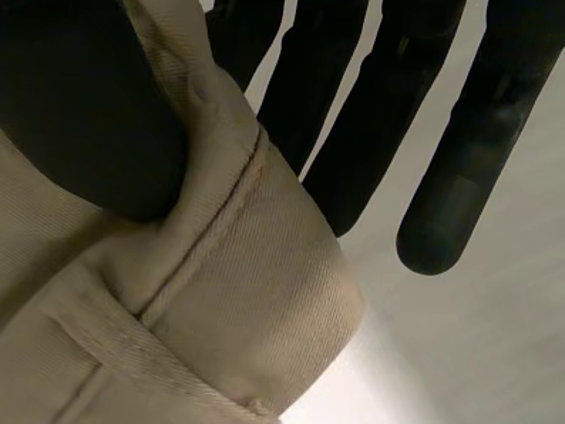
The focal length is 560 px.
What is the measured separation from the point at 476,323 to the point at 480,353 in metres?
0.033

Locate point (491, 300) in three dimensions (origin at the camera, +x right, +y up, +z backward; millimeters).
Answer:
(221, -95, -597)

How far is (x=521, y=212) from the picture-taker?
57.9 centimetres

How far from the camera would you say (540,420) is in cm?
58.0

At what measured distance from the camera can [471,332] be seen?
60.9cm

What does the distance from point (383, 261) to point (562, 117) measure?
0.232 m

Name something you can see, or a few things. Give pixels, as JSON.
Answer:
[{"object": "thick waistband", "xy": [235, 246]}]

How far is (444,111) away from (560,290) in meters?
0.217

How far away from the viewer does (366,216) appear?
0.658 metres

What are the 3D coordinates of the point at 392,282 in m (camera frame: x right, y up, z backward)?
(0.125, -0.082, -0.647)

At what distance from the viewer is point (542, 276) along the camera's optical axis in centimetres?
57.2

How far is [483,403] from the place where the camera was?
607 mm

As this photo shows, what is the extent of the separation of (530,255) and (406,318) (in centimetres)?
14.9

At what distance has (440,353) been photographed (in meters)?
0.626

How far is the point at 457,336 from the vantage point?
0.615 m
